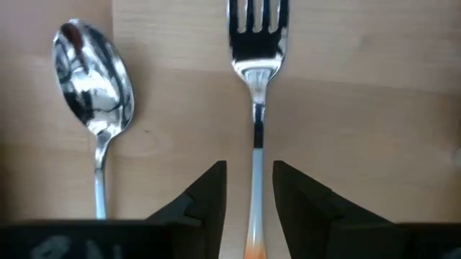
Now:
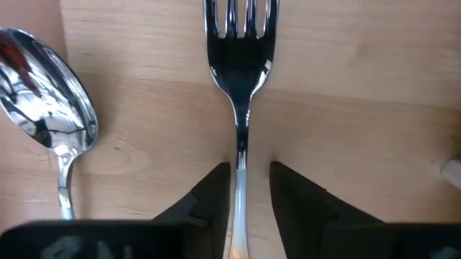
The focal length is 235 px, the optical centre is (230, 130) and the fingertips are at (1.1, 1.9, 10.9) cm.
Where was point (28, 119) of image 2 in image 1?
[77, 96]
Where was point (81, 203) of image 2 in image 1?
[112, 185]
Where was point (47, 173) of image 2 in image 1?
[86, 155]
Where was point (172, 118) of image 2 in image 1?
[197, 104]
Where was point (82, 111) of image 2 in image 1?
[122, 90]
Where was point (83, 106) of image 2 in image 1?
[124, 86]
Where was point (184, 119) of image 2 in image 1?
[207, 105]
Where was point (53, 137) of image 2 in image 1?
[96, 116]
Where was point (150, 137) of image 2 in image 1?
[176, 121]
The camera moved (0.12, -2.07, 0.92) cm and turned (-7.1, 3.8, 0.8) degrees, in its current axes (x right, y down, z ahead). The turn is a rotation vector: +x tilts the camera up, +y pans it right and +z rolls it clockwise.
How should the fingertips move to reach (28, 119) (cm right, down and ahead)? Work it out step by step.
Match in image 1: (77, 96)
Lens distortion: small
With the camera's turn undone = (77, 96) rotated by (7.1, -3.8, -0.8) degrees = (49, 66)
Parallax in y = 66 - 119 = -53 px
Pixels from centre = 66 - 130 = -64 px
Depth = (focal length × move down - pixels from centre × move ahead) / parallax = (235 × (-2.07) - (-64) × 0.92) / (-53) = (-486.45 - (-58.88)) / (-53) = -427.57 / (-53) = 8.1 cm
Right of the camera = (x - centre x) × depth / focal length = (28 - 230) × 8.1 / 235 = -7.0 cm
Down from the camera = (y - centre y) × depth / focal length = (119 - 130) × 8.1 / 235 = -0.4 cm
Offset = (right, down, depth) - fingertips = (-7.0, -0.4, 8.1) - (1.1, 1.9, 10.9) = (-8.1, -2.3, -2.8) cm
Would closing now pinch that exact spot? no
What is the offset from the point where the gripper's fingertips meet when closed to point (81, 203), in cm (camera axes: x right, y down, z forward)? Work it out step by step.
Match in image 1: (112, 185)
Lens distortion: small
With the camera's turn undone = (112, 185) rotated by (7.1, -3.8, -0.8) degrees = (95, 158)
Parallax in y = 158 - 203 = -45 px
Pixels from centre = 158 - 130 = 28 px
Depth = (focal length × move down - pixels from centre × move ahead) / parallax = (235 × (-2.07) - 28 × 0.92) / (-45) = (-486.45 - 25.76) / (-45) = -512.21 / (-45) = 11.4 cm
Right of the camera = (x - centre x) × depth / focal length = (81 - 230) × 11.4 / 235 = -7.2 cm
Down from the camera = (y - centre y) × depth / focal length = (203 - 130) × 11.4 / 235 = 3.5 cm
Offset = (right, down, depth) - fingertips = (-7.2, 3.5, 11.4) - (1.1, 1.9, 10.9) = (-8.3, 1.6, 0.5) cm
Would closing now pinch that exact spot? no
